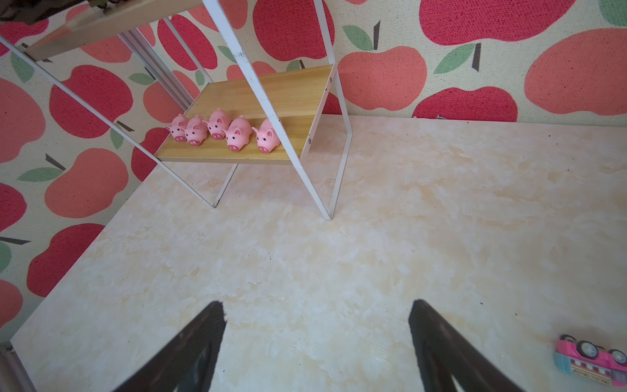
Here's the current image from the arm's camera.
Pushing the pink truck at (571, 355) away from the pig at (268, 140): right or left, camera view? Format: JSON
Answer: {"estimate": "right"}
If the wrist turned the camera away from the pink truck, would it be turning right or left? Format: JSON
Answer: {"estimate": "left"}
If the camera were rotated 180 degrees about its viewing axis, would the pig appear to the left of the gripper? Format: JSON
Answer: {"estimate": "no"}
